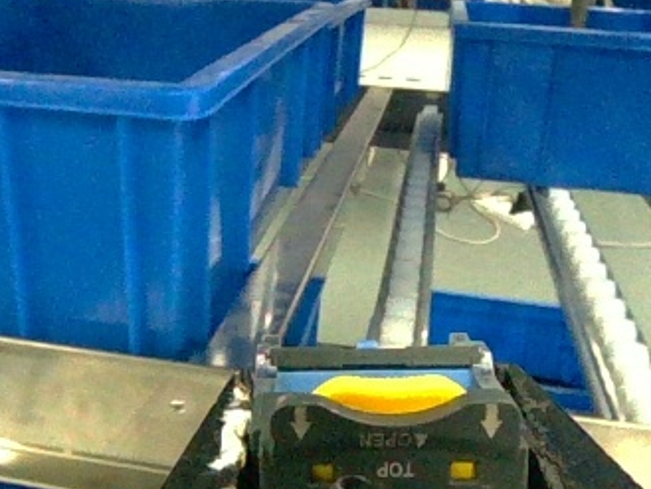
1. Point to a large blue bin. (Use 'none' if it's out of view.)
(12, 149)
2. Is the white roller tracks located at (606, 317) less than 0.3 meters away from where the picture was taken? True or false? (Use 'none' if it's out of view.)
False.
